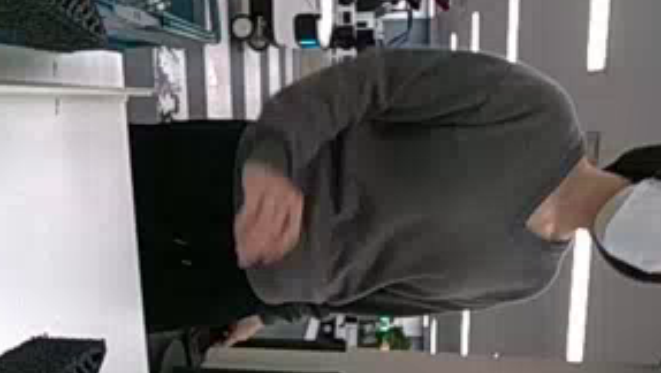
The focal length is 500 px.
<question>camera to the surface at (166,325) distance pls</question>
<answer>91.9 cm.</answer>
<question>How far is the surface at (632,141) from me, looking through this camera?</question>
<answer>336.1 cm.</answer>
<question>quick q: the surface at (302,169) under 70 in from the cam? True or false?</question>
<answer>True.</answer>
